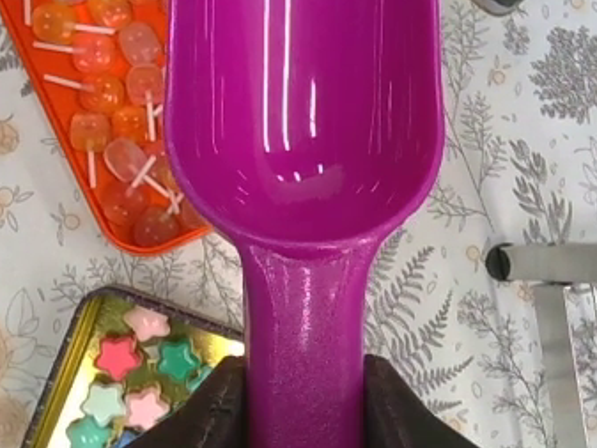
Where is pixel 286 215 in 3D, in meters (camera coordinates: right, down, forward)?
(-0.003, -0.002, 0.150)

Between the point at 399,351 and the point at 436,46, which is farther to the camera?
the point at 399,351

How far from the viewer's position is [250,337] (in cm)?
12.9

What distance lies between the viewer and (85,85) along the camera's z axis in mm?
379

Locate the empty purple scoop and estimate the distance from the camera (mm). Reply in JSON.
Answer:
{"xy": [300, 45], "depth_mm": 171}

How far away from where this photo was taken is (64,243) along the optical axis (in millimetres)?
380

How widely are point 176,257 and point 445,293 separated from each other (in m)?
0.160

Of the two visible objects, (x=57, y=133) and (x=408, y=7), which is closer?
(x=408, y=7)

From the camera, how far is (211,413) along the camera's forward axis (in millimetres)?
106

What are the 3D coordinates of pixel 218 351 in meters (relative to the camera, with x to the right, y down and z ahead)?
(-0.043, 0.070, 0.377)

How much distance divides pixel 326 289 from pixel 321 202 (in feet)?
0.123

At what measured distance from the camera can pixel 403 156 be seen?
15.7 centimetres

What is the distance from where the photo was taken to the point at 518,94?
42.8cm

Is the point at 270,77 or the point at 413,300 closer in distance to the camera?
the point at 270,77

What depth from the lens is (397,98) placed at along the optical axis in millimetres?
163

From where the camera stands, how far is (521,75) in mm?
429

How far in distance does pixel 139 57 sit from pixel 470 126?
195 millimetres
